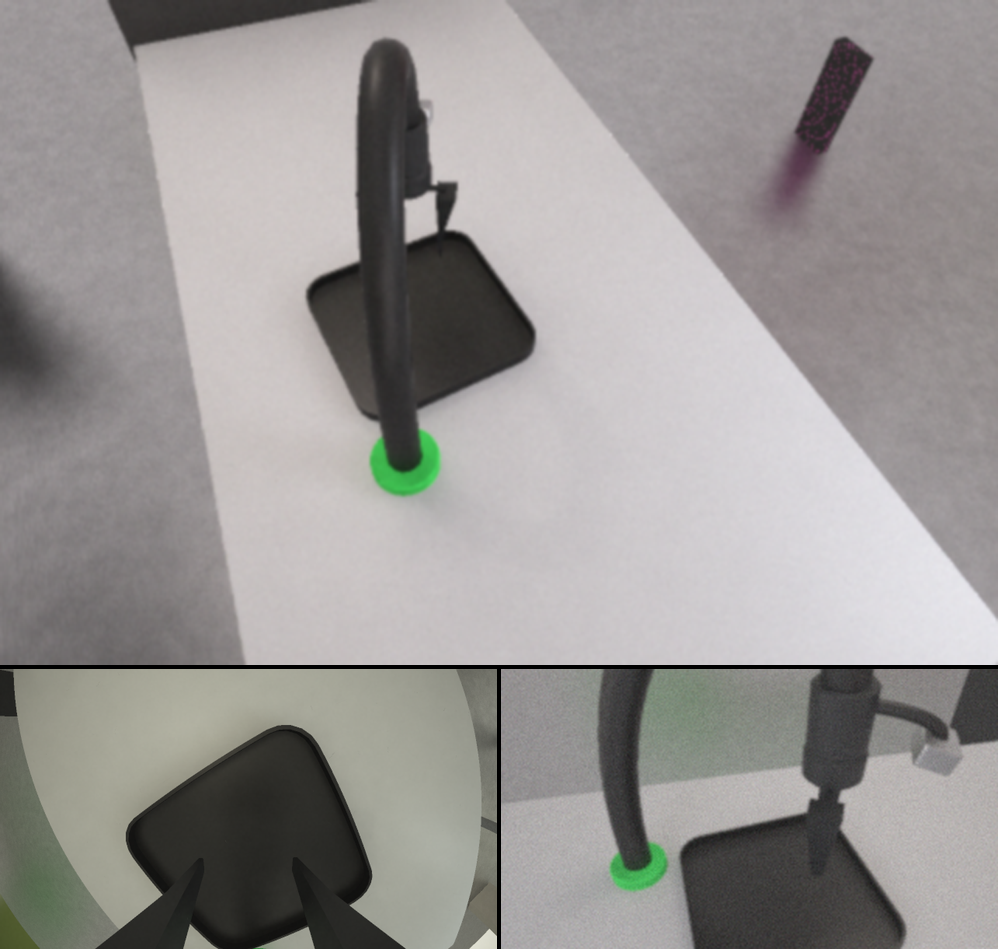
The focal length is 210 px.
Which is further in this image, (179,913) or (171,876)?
(171,876)

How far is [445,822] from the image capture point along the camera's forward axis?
261mm

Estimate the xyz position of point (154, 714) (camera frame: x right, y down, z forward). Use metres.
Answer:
(-0.117, -0.118, 0.228)

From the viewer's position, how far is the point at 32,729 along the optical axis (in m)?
0.22

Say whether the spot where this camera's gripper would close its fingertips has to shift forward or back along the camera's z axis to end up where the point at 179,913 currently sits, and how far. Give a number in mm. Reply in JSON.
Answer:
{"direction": "back", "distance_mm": 71}

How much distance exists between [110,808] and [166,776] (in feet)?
0.34

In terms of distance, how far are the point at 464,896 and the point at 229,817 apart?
25.39 inches

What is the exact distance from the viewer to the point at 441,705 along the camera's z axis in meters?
0.21

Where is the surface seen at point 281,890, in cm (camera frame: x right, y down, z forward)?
(4.7, 11.7, 28.7)

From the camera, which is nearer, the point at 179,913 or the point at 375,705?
the point at 179,913

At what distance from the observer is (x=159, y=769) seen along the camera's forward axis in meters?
0.25

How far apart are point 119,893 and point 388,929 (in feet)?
1.73

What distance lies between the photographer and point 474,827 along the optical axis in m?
0.26

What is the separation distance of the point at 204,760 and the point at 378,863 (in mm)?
295

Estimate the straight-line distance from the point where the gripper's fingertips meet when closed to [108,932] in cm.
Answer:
211.0

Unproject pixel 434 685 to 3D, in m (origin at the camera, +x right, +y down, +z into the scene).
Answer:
(0.298, -0.198, 0.202)

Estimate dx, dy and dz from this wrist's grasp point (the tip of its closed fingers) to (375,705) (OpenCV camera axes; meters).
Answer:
(0.167, -0.182, 0.047)

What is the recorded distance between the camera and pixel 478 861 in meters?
1.22

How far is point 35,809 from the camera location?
3.673ft

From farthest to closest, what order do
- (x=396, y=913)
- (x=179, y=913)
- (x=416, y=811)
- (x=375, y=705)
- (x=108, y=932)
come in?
(x=108, y=932)
(x=396, y=913)
(x=416, y=811)
(x=375, y=705)
(x=179, y=913)

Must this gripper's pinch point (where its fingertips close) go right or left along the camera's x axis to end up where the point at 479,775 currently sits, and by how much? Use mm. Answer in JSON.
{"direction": "right", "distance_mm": 463}

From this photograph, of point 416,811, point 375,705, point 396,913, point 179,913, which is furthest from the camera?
point 396,913

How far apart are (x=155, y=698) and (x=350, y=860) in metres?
0.34

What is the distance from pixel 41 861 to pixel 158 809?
213.5 centimetres

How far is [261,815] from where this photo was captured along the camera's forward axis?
0.26m

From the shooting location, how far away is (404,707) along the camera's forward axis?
21.8cm
